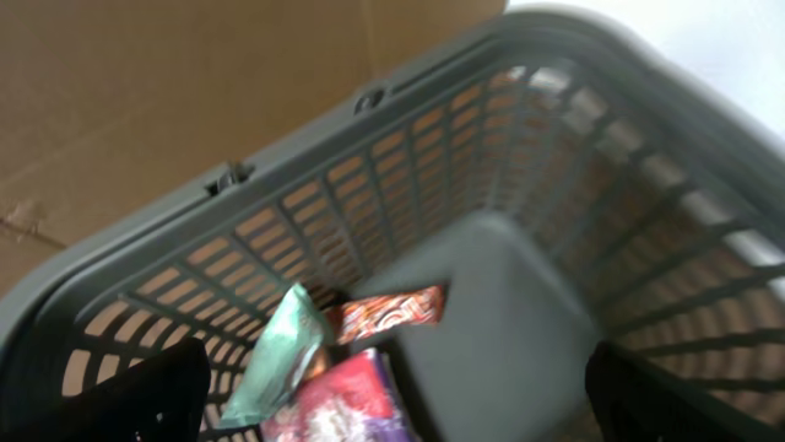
Q1. Horizontally speaking, is the green wipes pack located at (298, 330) right of the tool tip?
A1. no

Q2. How far must I push the gripper forward so the fingertips line up with the green wipes pack? A rough figure will do. Use a full sentence.
A2. The forward offset of the green wipes pack from the gripper's fingertips along the approach axis is 212 mm.

